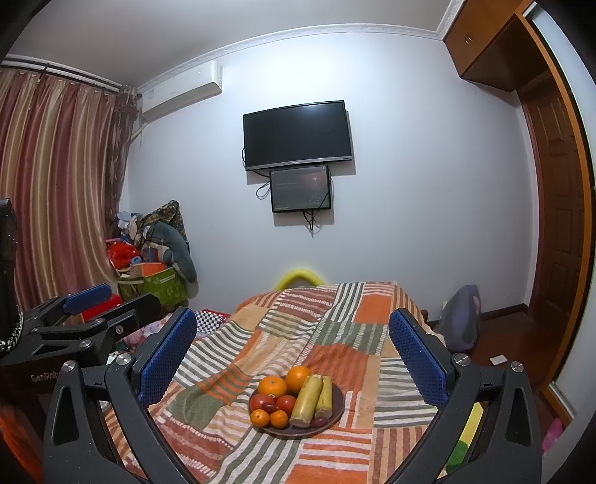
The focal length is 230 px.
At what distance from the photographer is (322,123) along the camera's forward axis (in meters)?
1.35

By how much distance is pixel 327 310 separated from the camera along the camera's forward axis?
2.492ft

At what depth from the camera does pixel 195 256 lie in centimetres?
175.8

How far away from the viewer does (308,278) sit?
156.6cm

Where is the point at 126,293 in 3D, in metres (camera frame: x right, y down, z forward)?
(-1.263, 0.357, 1.409)

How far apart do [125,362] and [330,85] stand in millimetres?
1782

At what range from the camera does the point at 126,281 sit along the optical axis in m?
1.39

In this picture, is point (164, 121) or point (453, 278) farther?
point (164, 121)

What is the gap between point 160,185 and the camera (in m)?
1.73

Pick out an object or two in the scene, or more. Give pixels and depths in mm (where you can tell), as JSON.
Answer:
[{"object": "blanket", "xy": [335, 317], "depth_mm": 731}, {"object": "curtains", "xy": [56, 186]}]

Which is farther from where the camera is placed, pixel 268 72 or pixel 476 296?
pixel 268 72

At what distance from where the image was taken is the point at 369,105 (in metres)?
1.31

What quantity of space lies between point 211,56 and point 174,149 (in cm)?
93.1

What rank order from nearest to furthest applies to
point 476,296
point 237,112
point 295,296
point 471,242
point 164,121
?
point 295,296, point 476,296, point 471,242, point 237,112, point 164,121

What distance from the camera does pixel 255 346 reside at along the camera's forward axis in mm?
629

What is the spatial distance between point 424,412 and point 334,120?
5.048 ft

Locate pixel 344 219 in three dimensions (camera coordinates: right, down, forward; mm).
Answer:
(346, -183, 1487)

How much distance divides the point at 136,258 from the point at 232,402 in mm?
1522
